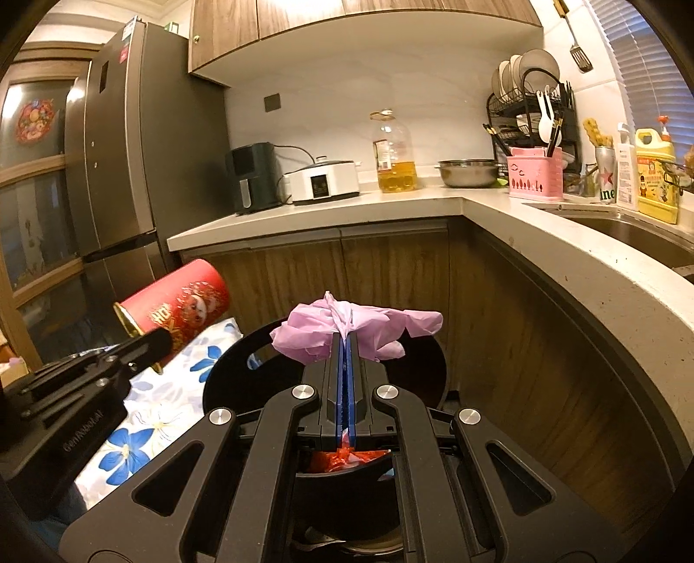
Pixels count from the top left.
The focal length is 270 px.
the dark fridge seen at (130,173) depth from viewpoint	62 cm
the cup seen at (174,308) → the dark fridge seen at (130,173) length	85 cm
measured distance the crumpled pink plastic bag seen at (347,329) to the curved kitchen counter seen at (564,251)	23 cm
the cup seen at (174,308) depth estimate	15 cm
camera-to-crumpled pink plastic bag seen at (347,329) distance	13 cm
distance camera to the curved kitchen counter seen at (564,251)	19 cm
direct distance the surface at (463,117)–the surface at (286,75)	90 cm
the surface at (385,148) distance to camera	91 cm
